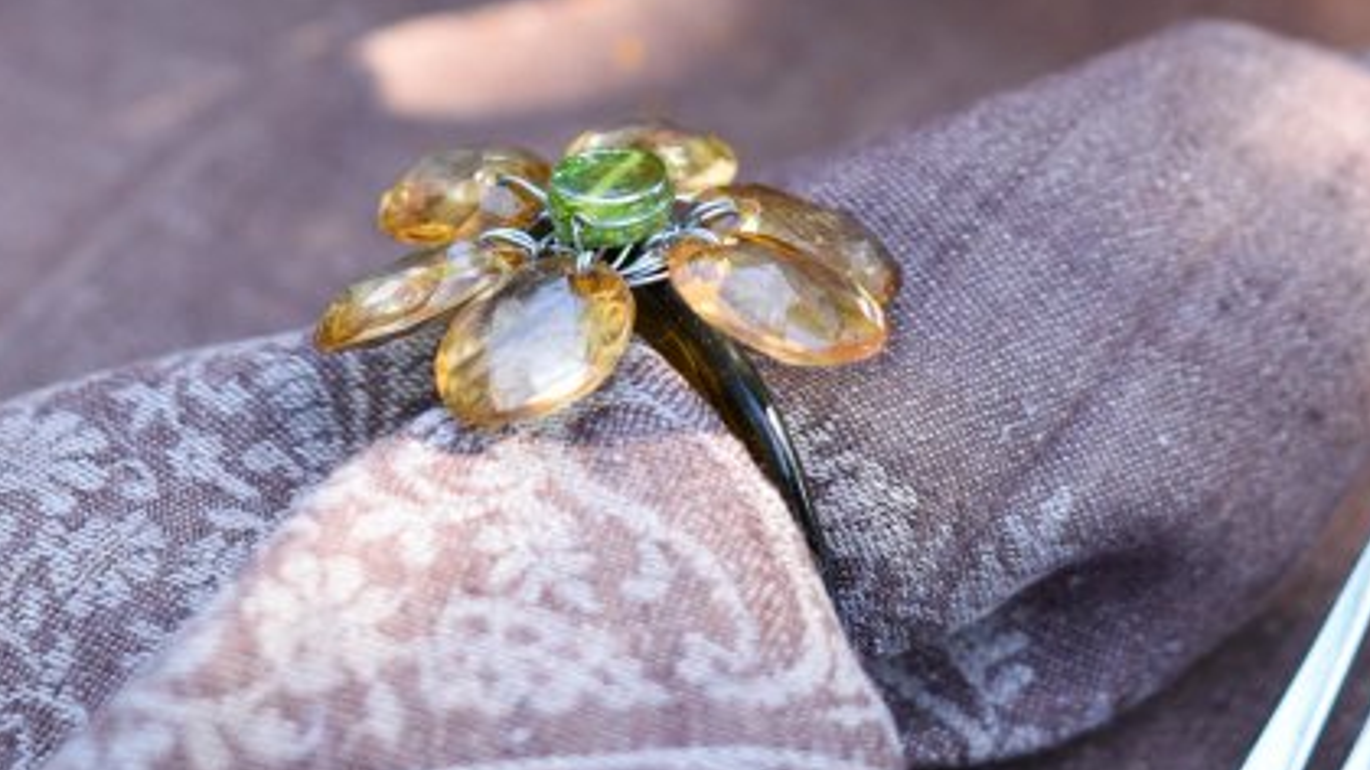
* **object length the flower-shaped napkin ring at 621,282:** 65 mm
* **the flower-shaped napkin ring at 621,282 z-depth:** 577 mm
